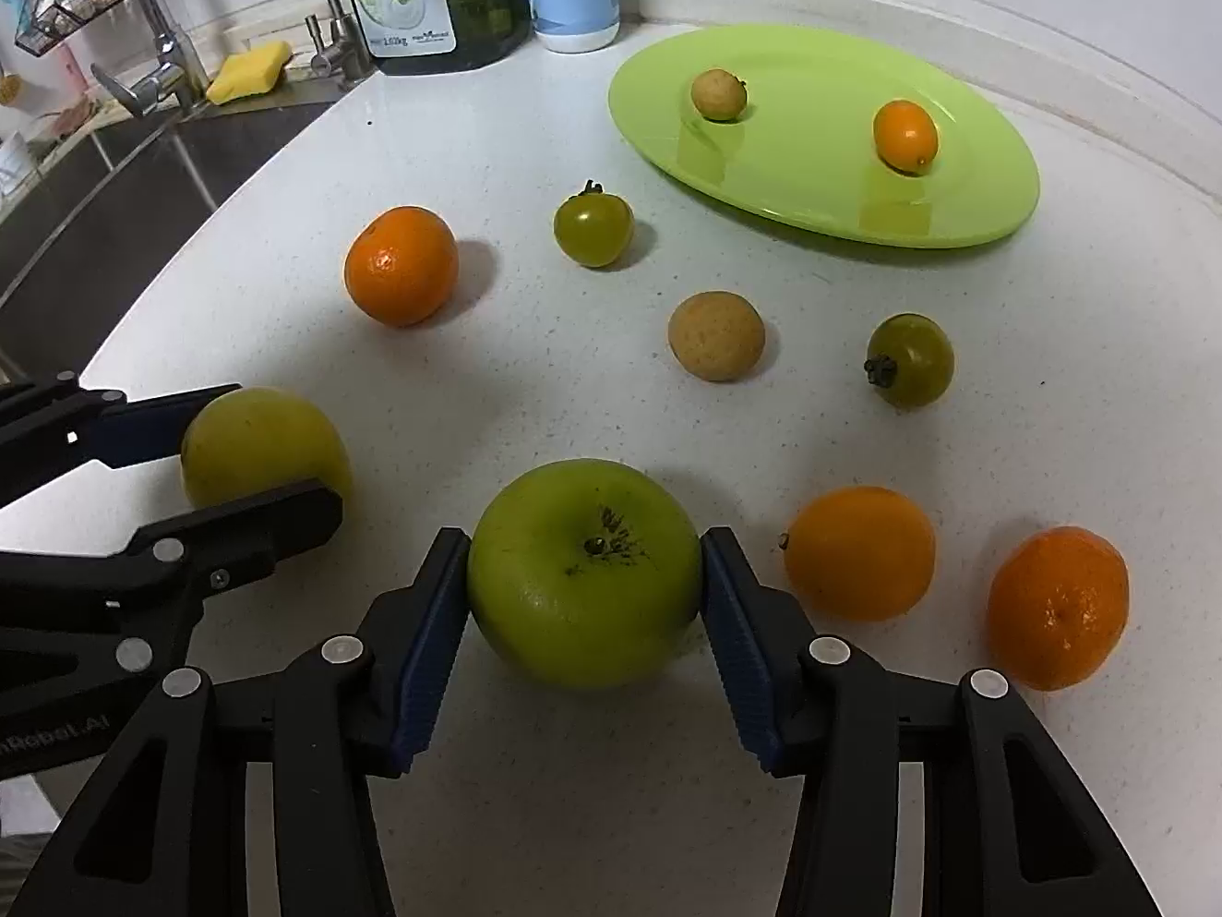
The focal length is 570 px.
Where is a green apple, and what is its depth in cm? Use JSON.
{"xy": [585, 569], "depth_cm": 9.6}
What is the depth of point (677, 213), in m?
0.220
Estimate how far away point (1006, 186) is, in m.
0.194
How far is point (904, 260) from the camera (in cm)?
19.5
